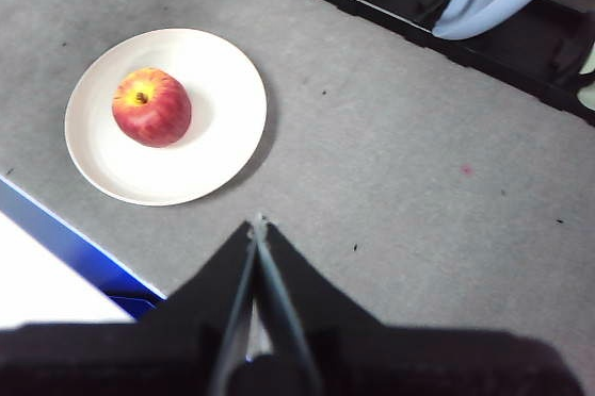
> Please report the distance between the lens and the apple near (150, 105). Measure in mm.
approx. 433 mm
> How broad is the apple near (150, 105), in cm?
approx. 7.3 cm
